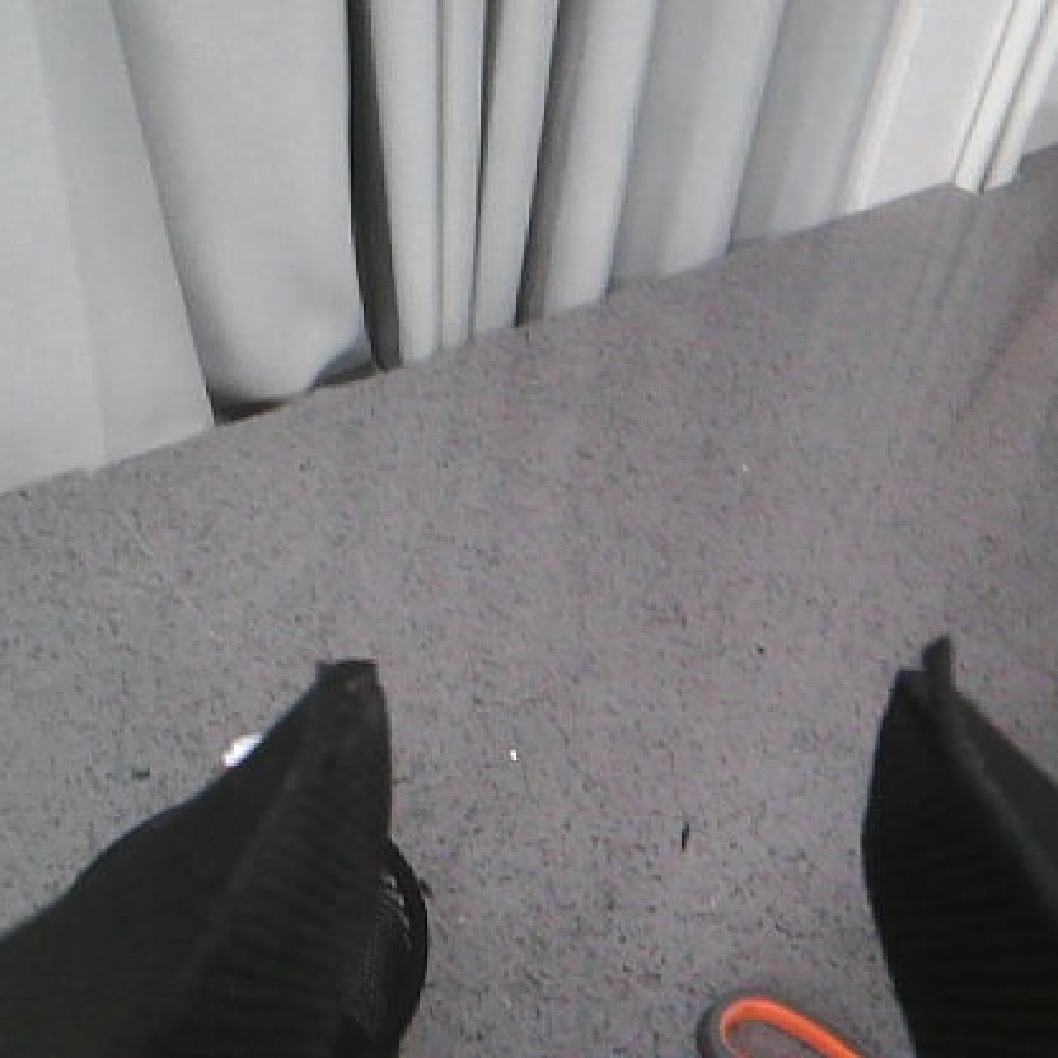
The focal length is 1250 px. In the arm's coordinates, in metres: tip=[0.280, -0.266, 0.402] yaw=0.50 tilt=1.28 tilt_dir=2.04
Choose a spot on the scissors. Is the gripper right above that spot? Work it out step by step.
Scissors: at (746, 1008)
Where the gripper would land: below the image
Error right in the image ≈ 0.079 m
Error up in the image ≈ 0.134 m
Image right, in the arm's axes = (cos(yaw), sin(yaw)) = (cos(0.50), sin(0.50)) = (0.878, 0.479)
Image up, in the arm's axes = (-sin(yaw), cos(yaw)) = (-0.479, 0.878)
Move = error right · image right + error up · image up = 0.079 · (0.878, 0.479) + 0.134 · (-0.479, 0.878) = (0.005, 0.155) m
New position = tip + move = (0.280, -0.266) + (0.005, 0.155) = (0.285, -0.111) m
Length of the move = √(0.005² + 0.155²) = 0.155 m
Lined up (within 0.02 m)? 0.155 ≥ 0.02, so no
